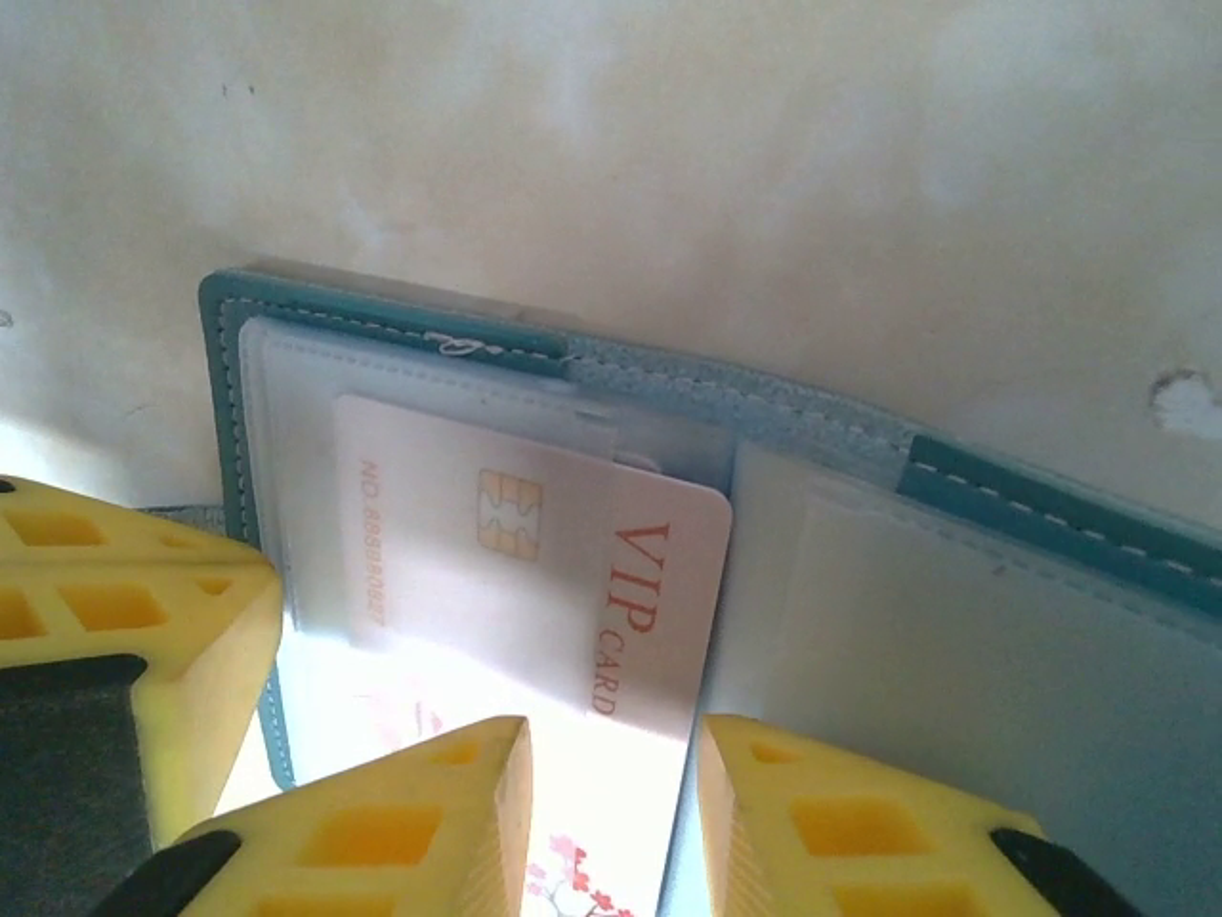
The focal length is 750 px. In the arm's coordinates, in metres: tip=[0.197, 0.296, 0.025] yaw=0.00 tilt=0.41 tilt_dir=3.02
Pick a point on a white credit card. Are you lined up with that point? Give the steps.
White credit card: at (537, 581)
Where the gripper would land: (634, 718)
Gap right in the picture ~ -0.014 m
Gap up in the picture ~ 0.017 m
Picture right, in the arm's axes = (cos(yaw), sin(yaw)) = (cos(0.00), sin(0.00)) = (1.000, 0.000)
Picture up, in the arm's axes = (-sin(yaw), cos(yaw)) = (0.000, 1.000)
Move = gap right * picture right + gap up * picture up = -0.014 * (1.000, 0.000) + 0.017 * (0.000, 1.000) = (-0.014, 0.017) m
Target = tip + move = (0.197, 0.296) + (-0.014, 0.017) = (0.183, 0.313) m
Distance to move = sqrt((-0.014)**2 + 0.017**2) = 0.022 m
Lined up (within 0.02 m)? 0.022 >= 0.02, so no
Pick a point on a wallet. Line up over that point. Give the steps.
Wallet: at (969, 619)
Where the gripper would land: (634, 718)
Gap right in the picture ~ 0.036 m
Gap up in the picture ~ 0.022 m
Picture right, in the arm's axes = (cos(yaw), sin(yaw)) = (cos(0.00), sin(0.00)) = (1.000, 0.000)
Picture up, in the arm's axes = (-sin(yaw), cos(yaw)) = (0.000, 1.000)
Move = gap right * picture right + gap up * picture up = 0.036 * (1.000, 0.000) + 0.022 * (0.000, 1.000) = (0.036, 0.022) m
Target = tip + move = (0.197, 0.296) + (0.036, 0.022) = (0.233, 0.318) m
Distance to move = sqrt(0.036**2 + 0.022**2) = 0.042 m
Lined up before the move (within 0.02 m)? 0.042 >= 0.02, so no
